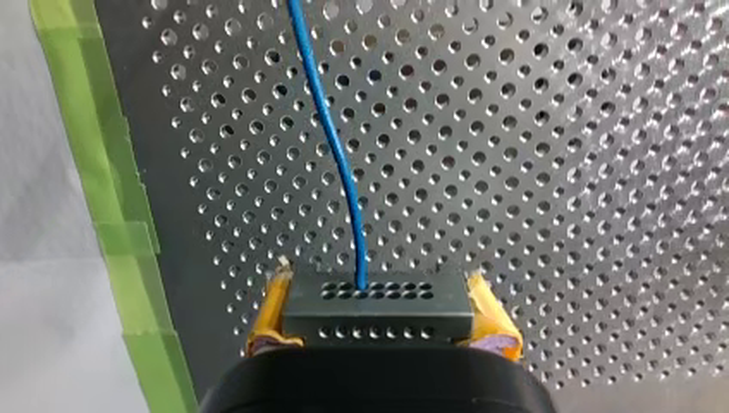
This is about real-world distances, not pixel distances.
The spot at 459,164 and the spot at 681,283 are 7 in apart.
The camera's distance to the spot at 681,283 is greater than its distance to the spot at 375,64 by 2 in.
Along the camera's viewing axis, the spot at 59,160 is 14 in out.
